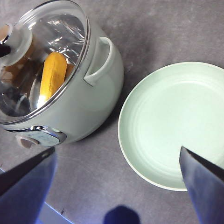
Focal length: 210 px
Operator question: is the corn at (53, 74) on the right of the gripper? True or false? false
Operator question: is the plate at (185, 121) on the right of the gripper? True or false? true
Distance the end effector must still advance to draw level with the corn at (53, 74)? Looks like 28.4 centimeters.
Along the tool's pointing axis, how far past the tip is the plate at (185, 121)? 18.8 centimeters ahead.
